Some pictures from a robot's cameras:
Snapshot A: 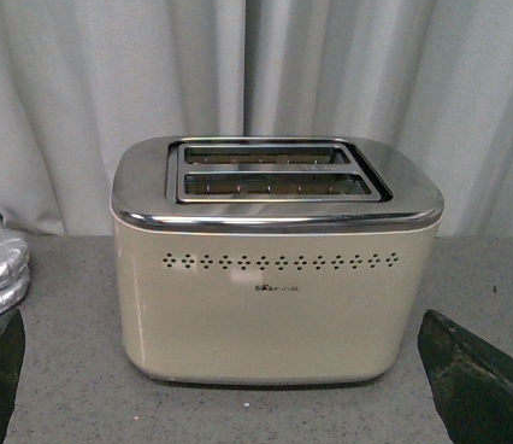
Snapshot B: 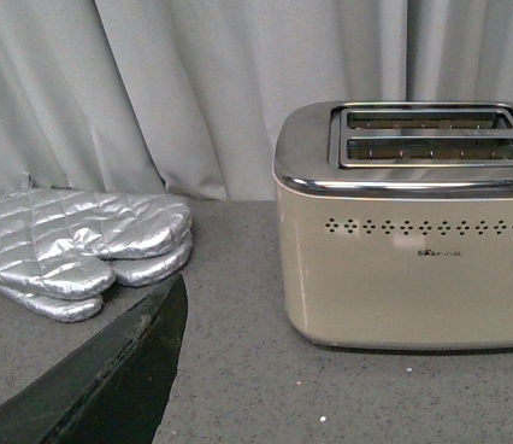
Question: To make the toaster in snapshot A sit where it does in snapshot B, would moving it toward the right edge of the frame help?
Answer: Yes.

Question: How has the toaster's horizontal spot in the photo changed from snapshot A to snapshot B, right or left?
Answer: Right.

